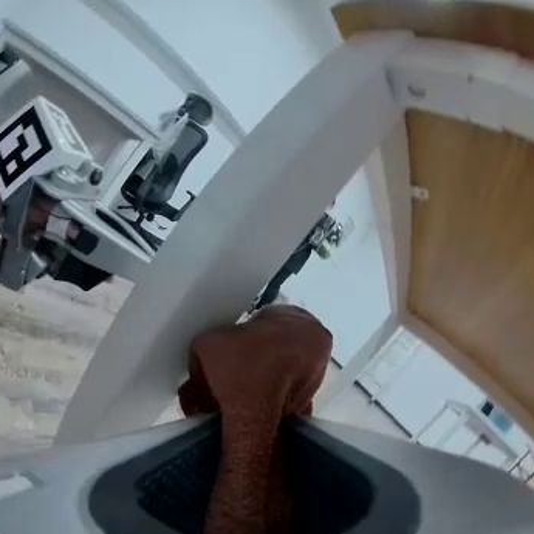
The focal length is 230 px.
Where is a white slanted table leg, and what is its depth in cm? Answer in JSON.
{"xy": [262, 201], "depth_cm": 10.8}
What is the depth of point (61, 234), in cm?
15.4
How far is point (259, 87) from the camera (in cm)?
183.3
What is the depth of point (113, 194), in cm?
106.7
